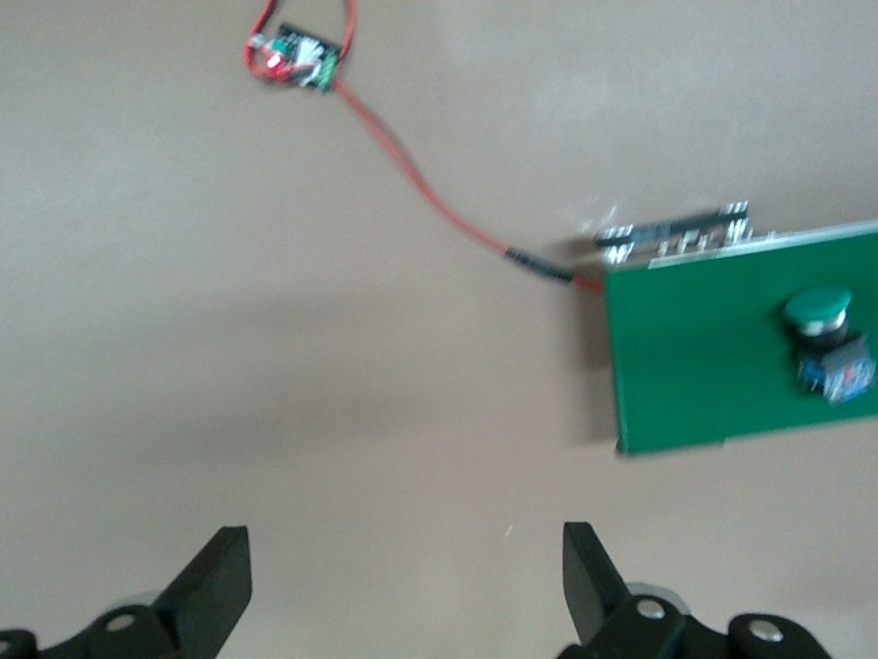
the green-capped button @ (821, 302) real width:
1 inch.
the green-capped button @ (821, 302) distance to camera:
15 inches.
